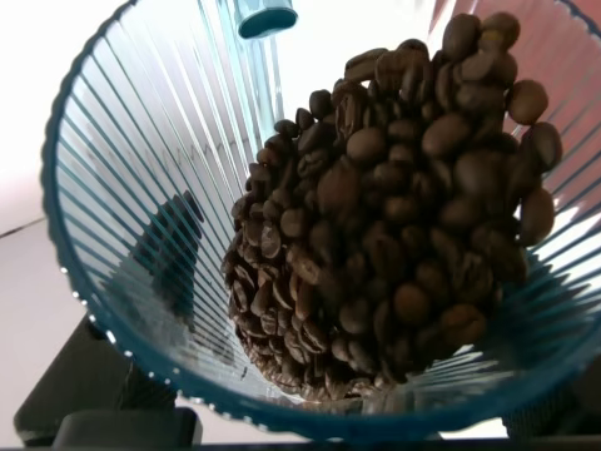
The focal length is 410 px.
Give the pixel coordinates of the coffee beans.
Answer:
(393, 213)

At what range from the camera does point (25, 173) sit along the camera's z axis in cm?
42.6

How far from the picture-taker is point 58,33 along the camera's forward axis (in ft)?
1.06

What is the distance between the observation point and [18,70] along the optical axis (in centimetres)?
33.4

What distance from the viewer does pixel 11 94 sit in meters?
0.35

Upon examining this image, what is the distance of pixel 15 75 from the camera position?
336 millimetres

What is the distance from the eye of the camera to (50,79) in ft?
1.15

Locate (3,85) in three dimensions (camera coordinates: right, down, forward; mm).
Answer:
(-259, -122, 339)

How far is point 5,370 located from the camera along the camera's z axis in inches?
16.39

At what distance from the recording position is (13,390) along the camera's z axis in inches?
16.11

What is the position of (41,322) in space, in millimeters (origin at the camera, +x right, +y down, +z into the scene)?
(-293, 110, 445)
